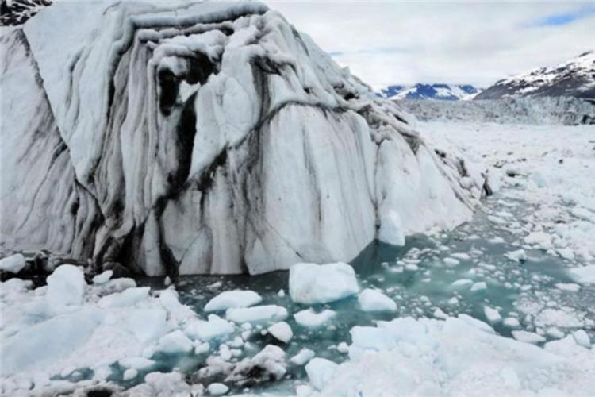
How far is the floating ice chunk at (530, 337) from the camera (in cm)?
395.9
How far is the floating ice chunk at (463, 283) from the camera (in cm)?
512.1
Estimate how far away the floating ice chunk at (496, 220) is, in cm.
767.2
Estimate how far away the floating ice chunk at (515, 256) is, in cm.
594.1
